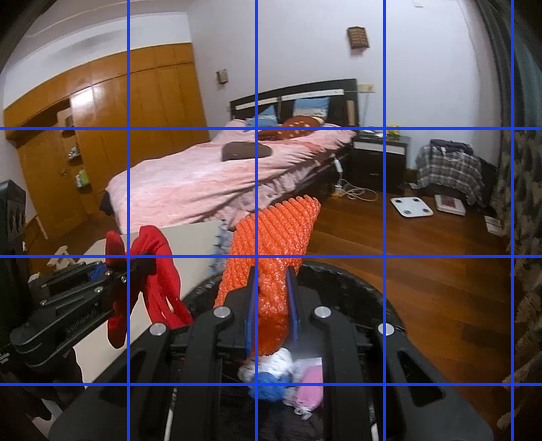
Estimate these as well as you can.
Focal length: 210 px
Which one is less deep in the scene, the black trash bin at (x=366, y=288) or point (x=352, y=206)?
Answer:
The black trash bin at (x=366, y=288)
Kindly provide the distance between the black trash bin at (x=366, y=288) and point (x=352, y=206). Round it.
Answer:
1.3m
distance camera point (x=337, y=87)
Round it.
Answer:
1.7m
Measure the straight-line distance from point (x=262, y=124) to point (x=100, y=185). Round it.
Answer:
2.5m
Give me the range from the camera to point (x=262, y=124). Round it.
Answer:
2.2m
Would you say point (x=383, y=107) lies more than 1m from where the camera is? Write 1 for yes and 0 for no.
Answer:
1
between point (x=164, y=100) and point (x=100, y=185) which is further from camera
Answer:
Point (x=164, y=100)
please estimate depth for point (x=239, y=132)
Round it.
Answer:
2.3m
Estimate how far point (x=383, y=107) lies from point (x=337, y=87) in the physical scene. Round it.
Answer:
0.5m
